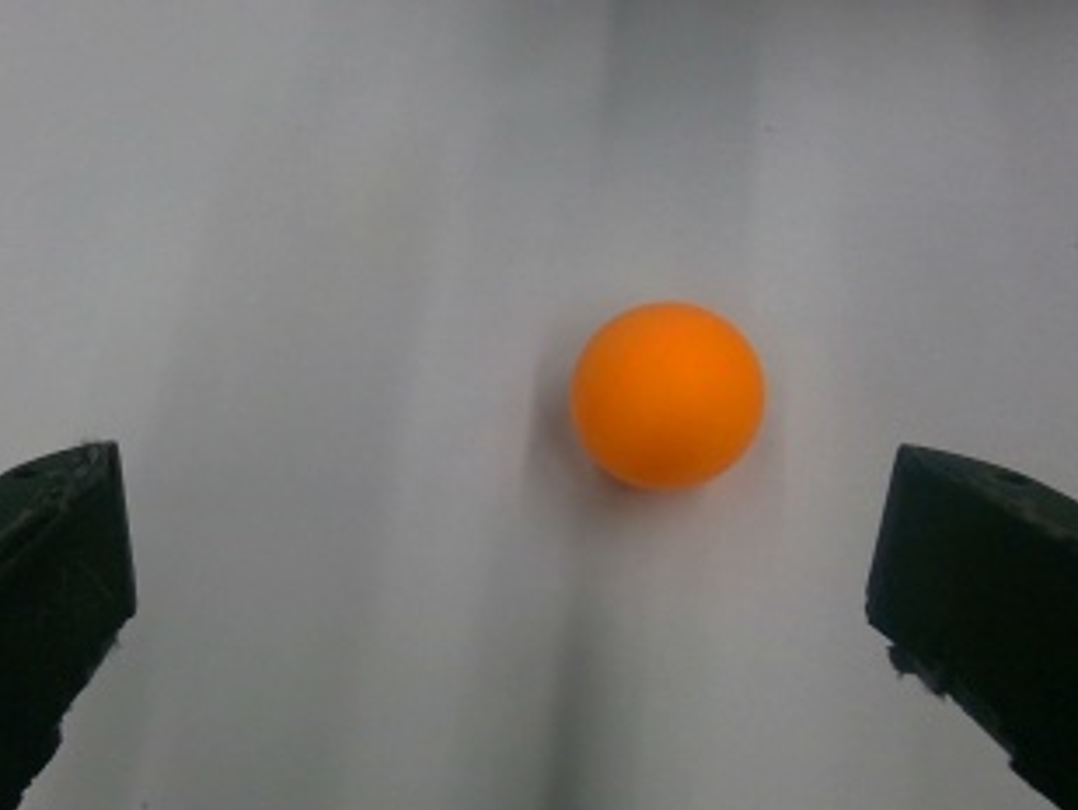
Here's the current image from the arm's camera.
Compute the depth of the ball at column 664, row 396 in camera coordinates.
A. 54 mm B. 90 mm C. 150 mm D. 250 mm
C
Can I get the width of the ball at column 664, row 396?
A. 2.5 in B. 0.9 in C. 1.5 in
C
